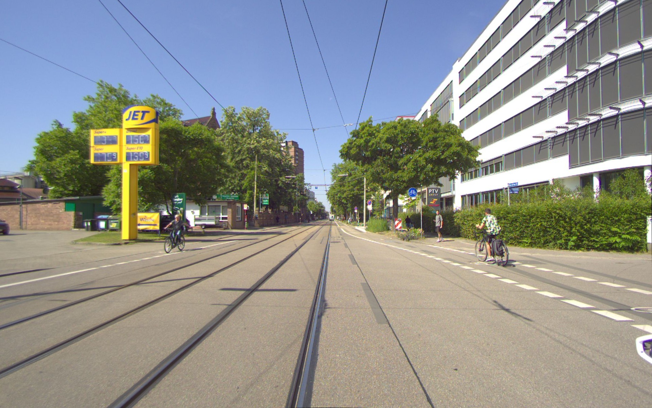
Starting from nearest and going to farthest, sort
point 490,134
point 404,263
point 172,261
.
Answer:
1. point 404,263
2. point 172,261
3. point 490,134

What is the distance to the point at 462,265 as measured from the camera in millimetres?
9161

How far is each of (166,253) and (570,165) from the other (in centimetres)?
2552

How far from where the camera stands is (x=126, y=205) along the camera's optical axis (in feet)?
66.1

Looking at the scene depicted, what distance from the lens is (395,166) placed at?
76.1 ft

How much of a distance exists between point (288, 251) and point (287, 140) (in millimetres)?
68916

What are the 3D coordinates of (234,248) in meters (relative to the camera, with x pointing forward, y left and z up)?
(13.87, 3.89, -1.69)

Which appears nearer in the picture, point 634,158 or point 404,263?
point 404,263

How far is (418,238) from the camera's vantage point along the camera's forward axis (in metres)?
18.0

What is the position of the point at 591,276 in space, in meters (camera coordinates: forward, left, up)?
(7.25, -5.71, -1.47)

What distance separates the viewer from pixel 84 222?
3103 cm

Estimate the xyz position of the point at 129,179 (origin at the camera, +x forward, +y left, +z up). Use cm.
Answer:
(2049, 1218, 161)

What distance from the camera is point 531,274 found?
25.0 feet

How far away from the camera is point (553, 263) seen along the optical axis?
29.7 ft

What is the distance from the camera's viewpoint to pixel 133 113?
2016 cm

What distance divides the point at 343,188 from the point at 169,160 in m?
38.1

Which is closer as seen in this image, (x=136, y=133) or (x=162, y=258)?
(x=162, y=258)

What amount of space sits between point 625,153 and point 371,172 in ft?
51.3

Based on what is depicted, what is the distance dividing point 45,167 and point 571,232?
4601 centimetres

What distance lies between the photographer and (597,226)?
43.9 feet

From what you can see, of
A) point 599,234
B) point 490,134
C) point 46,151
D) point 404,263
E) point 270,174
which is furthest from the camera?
point 270,174

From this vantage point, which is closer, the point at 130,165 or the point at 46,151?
the point at 130,165

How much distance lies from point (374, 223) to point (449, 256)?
22.6m
